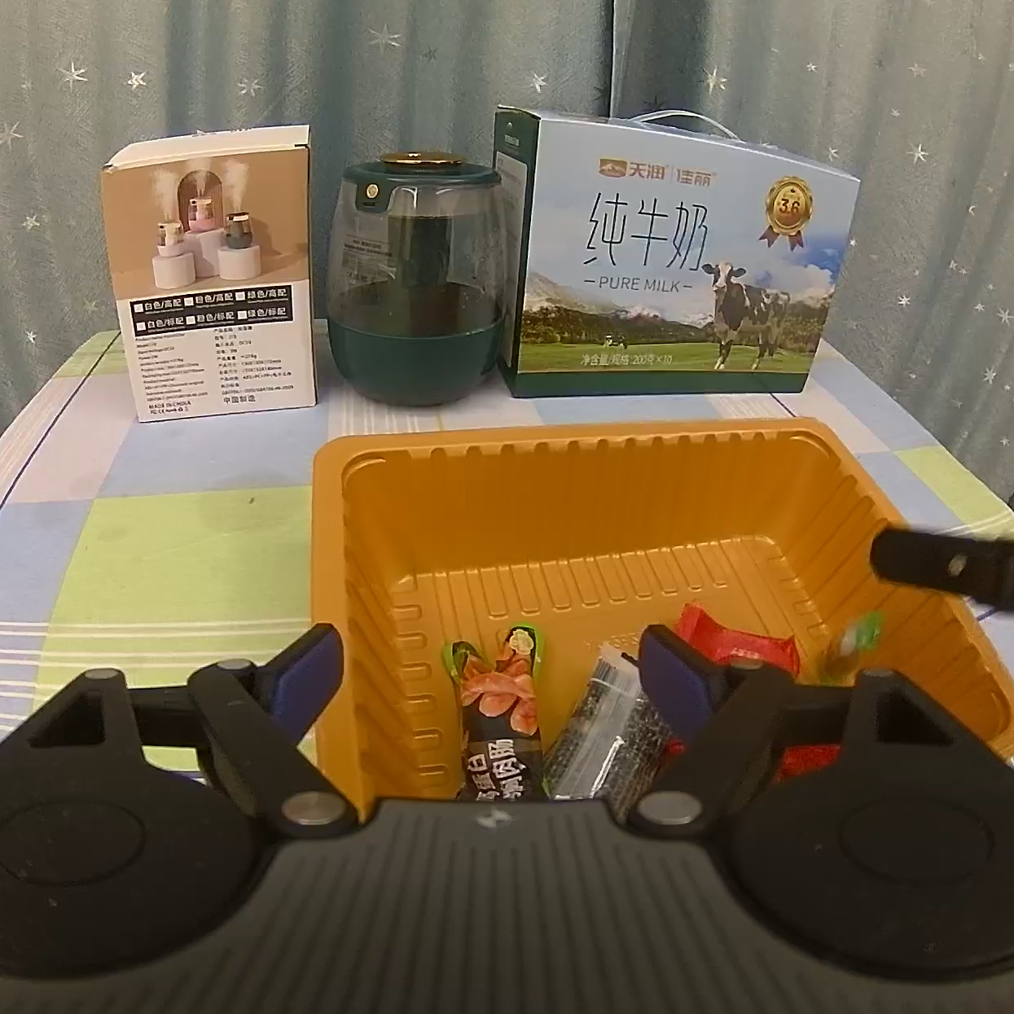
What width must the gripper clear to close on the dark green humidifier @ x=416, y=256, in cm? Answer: 11.6 cm
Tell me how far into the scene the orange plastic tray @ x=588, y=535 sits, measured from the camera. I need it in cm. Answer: 29.8 cm
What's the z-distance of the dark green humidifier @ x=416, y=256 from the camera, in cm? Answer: 35.2 cm
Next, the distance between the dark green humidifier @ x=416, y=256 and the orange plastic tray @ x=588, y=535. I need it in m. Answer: 0.198 m
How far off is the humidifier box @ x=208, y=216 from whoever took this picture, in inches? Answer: 12.2 in
